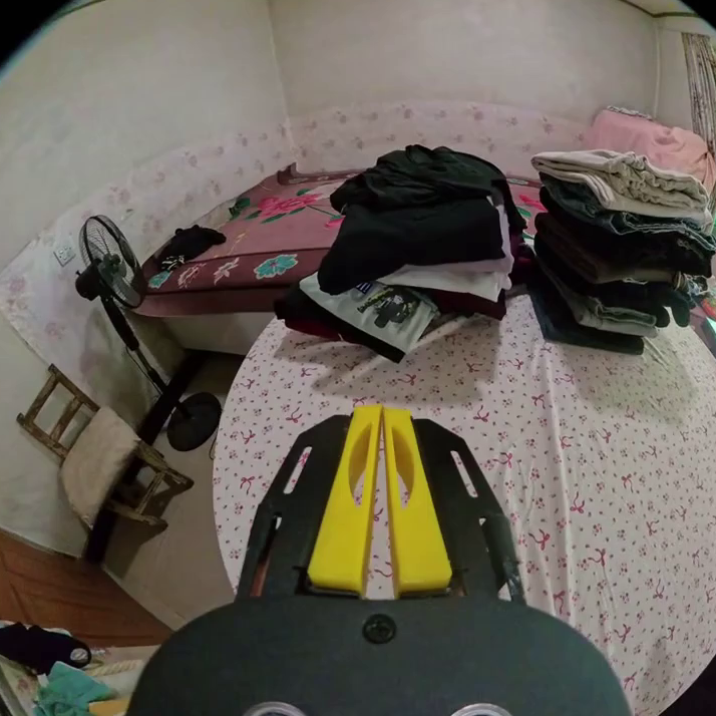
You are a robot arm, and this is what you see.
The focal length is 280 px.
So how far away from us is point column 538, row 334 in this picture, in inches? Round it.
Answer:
20
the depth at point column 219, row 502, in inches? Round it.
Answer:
15
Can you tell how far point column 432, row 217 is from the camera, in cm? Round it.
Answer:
37
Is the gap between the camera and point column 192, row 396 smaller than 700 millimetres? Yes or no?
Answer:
no
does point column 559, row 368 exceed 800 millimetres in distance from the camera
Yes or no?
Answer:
no
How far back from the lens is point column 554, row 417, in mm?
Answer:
382
